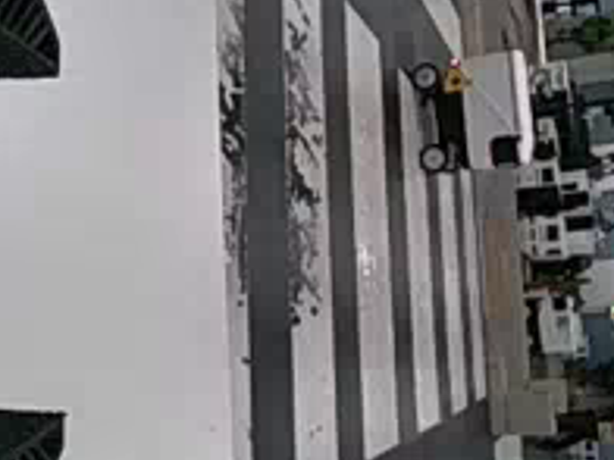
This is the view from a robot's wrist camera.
Prompt: What's the camera's distance to the spot at <415, 10>?
Response: The depth is 16.1 ft.

Prompt: Range to the spot at <14, 286>?
Response: 1.3 ft from the camera.

Prompt: What's the z-distance of the spot at <562, 70> from the camera?
Response: The spot at <562, 70> sits about 29.9 ft away.

Prompt: Depth estimate for the spot at <255, 267>, please.
Response: The spot at <255, 267> sits about 7.5 ft away.

